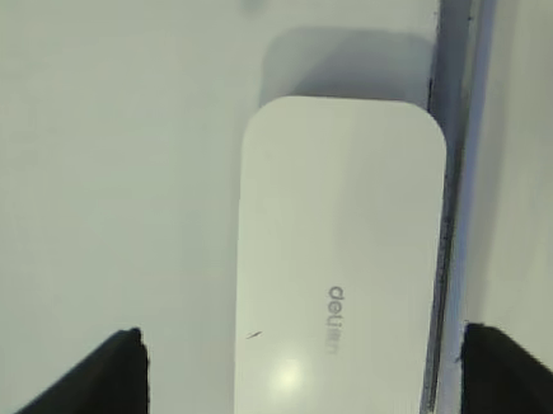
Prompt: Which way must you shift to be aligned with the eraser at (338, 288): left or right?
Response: Right.

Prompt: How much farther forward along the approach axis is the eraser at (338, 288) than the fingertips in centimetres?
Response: Approx. 6.7cm.

